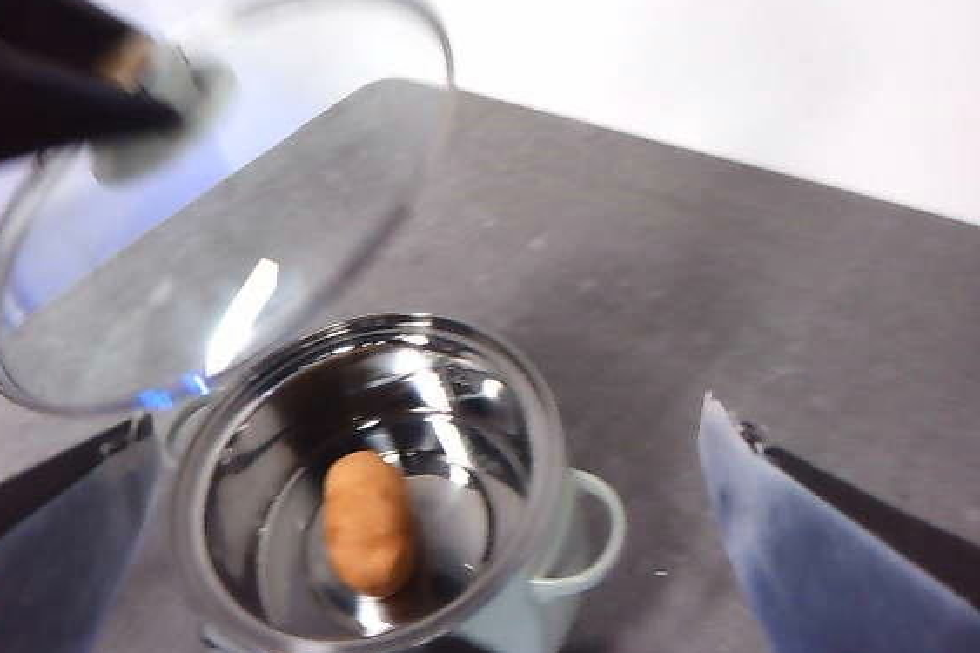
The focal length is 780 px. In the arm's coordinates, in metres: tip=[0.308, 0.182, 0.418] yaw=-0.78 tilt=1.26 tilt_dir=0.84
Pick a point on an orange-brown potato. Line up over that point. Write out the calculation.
Orange-brown potato: at (366, 511)
Spot straight below the gripper: below the picture
Gap right in the picture ~ -0.082 m
Gap up in the picture ~ 0.189 m
Picture right, in the arm's axes = (cos(yaw), sin(yaw)) = (cos(-0.78), sin(-0.78)) = (0.711, -0.703)
Picture up, in the arm's axes = (-sin(yaw), cos(yaw)) = (0.703, 0.711)
Move = gap right * picture right + gap up * picture up = -0.082 * (0.711, -0.703) + 0.189 * (0.703, 0.711) = (0.075, 0.192) m
New position = tip + move = (0.308, 0.182) + (0.075, 0.192) = (0.383, 0.374) m
Length of the move = sqrt(0.075**2 + 0.192**2) = 0.206 m
Lined up before the move (within 0.02 m)? 0.206 >= 0.02, so no
